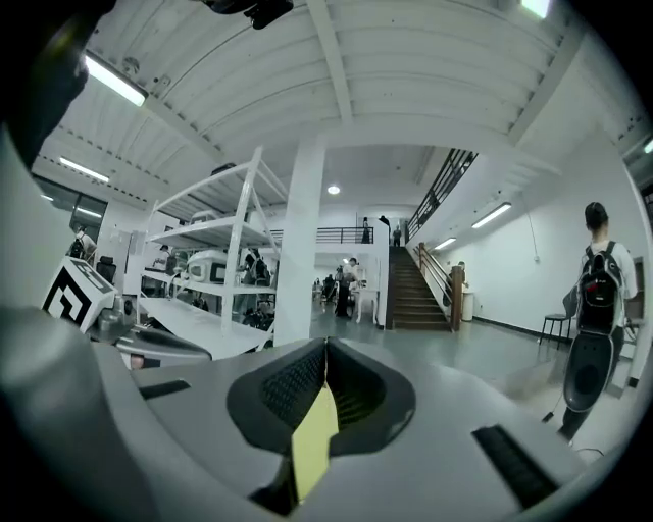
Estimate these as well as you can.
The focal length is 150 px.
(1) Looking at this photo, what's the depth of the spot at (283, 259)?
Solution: around 120.5 centimetres
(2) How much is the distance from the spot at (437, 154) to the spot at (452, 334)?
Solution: around 533.4 centimetres
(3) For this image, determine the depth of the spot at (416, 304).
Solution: around 311.2 centimetres
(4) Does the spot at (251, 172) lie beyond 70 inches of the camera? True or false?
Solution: false
